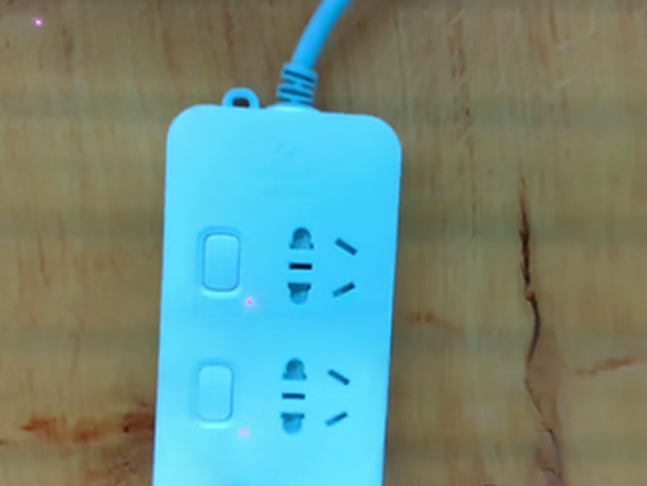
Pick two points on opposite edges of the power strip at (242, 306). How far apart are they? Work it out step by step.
Actual size ≈ 7.2 cm
Edge pixels: (162, 303), (391, 313)
Size in the image = √((391 - 162)² + (313 - 303)²) = 229 px
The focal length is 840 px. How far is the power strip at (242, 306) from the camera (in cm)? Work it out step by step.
Distance from the camera = focal length · actual size / size in the image = 840 · 7.2 / 229 = 26.4 cm
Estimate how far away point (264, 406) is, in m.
0.269
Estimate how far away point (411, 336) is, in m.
0.300
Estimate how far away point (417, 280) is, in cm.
29.8
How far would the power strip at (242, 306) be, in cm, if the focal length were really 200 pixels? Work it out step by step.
Distance from the camera = focal length · actual size / size in the image = 200 · 7.2 / 229 = 6.3 cm
